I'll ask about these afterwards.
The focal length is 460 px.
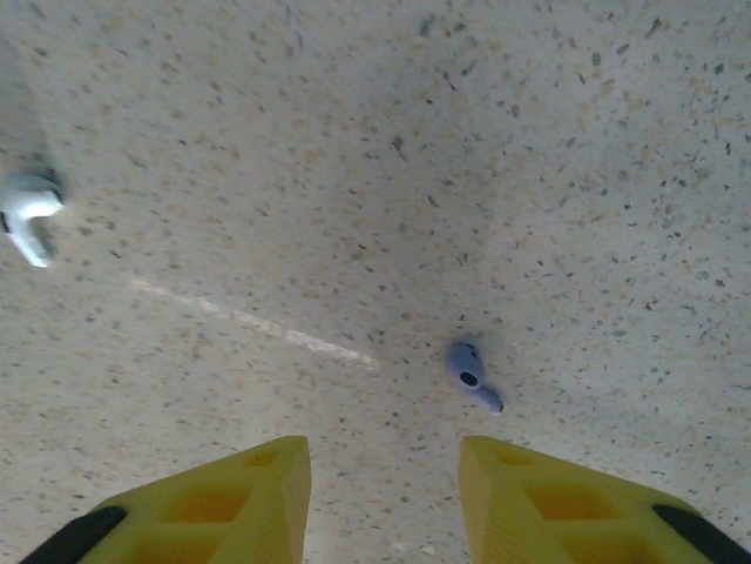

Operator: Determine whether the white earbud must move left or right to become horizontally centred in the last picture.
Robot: right
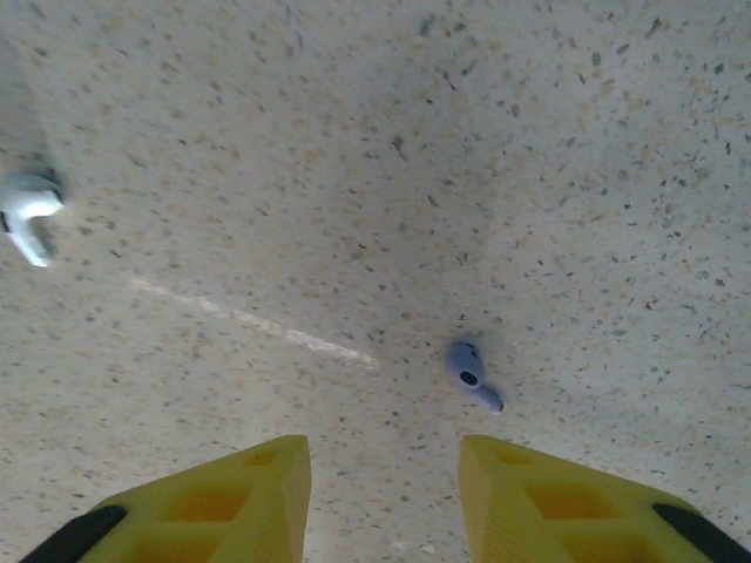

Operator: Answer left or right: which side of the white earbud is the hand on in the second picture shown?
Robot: right
